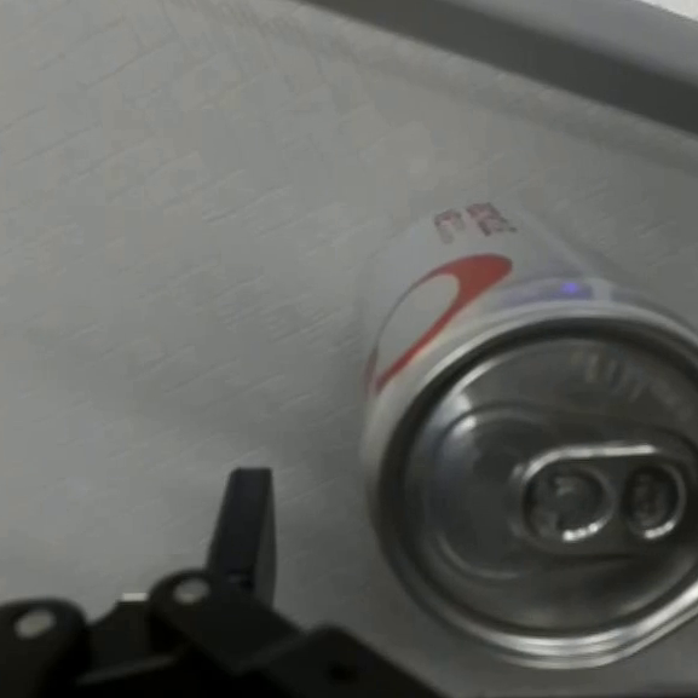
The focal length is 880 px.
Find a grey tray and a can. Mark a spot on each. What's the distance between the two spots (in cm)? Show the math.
Grey tray: pixel (33, 195), depth ≈ 21.1 cm
Can: pixel (565, 453), depth ≈ 11.8 cm
Difference in the image plane ≈ 11.8 cm
Depth difference = 21.1 - 11.8 = 9.3 cm
Distance = √(difference in the image plane² + depth difference²) = √(11.8² + 9.3²) = 15.0 cm
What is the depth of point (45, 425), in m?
0.231
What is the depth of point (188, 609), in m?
0.108
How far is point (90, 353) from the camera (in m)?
0.224
